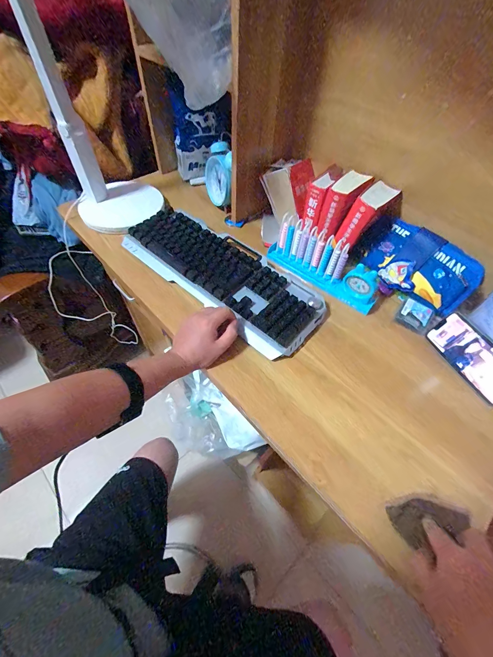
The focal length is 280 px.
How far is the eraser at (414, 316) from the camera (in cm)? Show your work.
Endpoints: (400, 307), (433, 326)
Real span ≈ 7.1 cm
Span in pixels = √((433 - 400)² + (326 - 307)²) = 38 px
Distance from the camera = focal length · real span / span in pixels = 280 · 7.1 / 38 = 52.3 cm
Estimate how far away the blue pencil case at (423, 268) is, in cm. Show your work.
Endpoints: (378, 240), (470, 295)
Real span ≈ 20.6 cm
Span in pixels = √((470 - 378)² + (295 - 240)²) = 107 px
Distance from the camera = focal length · real span / span in pixels = 280 · 20.6 / 107 = 53.9 cm
